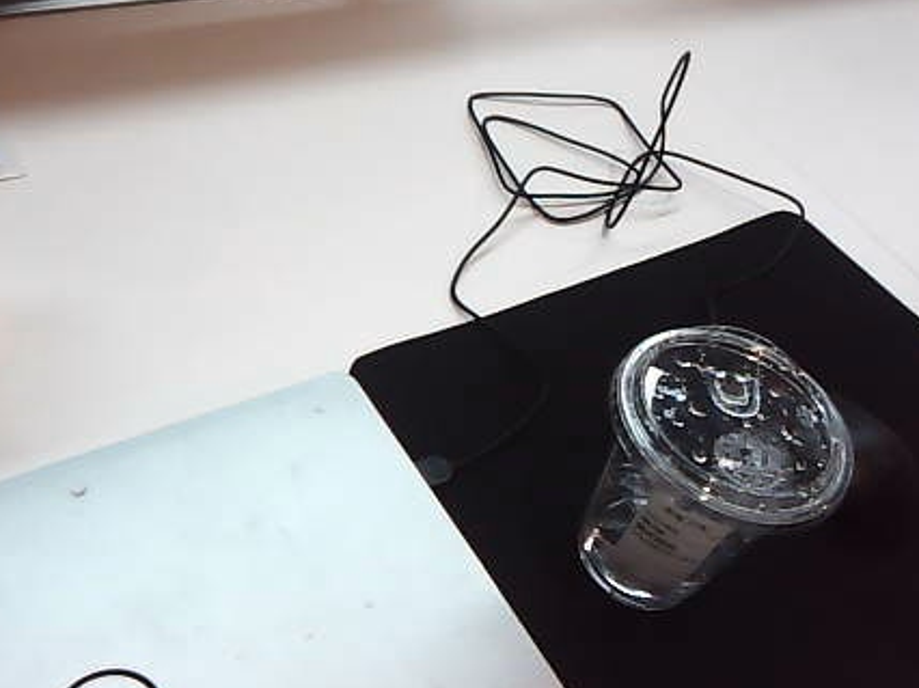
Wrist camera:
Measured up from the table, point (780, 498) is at 4.4in.
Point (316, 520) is 0.8in above the table.
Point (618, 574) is 0.8in above the table.
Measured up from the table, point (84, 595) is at 0.8in.
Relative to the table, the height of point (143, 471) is 0.8in.
